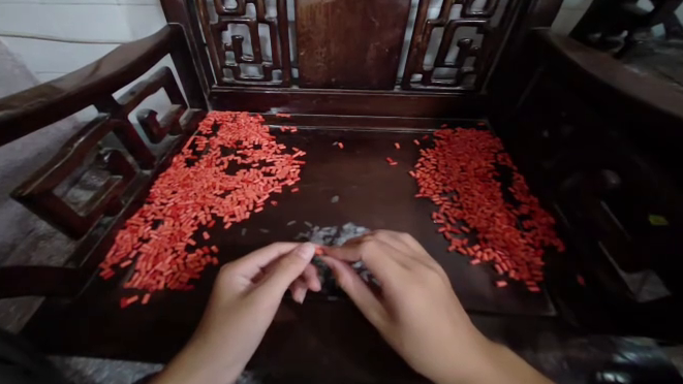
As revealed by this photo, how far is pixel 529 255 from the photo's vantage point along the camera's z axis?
1.452ft

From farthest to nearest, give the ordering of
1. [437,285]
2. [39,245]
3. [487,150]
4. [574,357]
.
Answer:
1. [39,245]
2. [487,150]
3. [574,357]
4. [437,285]

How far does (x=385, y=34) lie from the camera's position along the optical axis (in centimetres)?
45.3

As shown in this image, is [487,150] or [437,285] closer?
[437,285]

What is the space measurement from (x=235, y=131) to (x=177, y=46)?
0.708 feet

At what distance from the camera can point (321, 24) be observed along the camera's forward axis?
43.6 cm

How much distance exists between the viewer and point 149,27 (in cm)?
51.7

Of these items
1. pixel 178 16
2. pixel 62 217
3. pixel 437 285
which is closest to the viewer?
pixel 437 285

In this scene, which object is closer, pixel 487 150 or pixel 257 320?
pixel 257 320

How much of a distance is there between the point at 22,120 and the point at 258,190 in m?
0.295

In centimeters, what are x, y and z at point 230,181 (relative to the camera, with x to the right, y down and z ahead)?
(-17.1, -2.3, 49.6)

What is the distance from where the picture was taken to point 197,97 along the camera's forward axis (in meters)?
0.562

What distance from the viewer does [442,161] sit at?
54.2cm

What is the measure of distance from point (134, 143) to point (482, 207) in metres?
0.496

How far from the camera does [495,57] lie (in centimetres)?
50.0

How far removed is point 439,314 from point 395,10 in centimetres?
49.1

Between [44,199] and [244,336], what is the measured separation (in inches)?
9.68

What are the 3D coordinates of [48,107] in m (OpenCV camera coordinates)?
(-0.272, -0.100, 0.264)

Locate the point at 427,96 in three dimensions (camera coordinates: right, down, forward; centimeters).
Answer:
(16.2, -23.6, 57.4)

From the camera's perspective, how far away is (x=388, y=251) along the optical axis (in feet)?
0.928

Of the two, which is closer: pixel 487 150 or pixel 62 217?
pixel 62 217

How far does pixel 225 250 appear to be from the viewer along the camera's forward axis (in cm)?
42.7

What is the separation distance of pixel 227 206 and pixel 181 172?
11.2cm
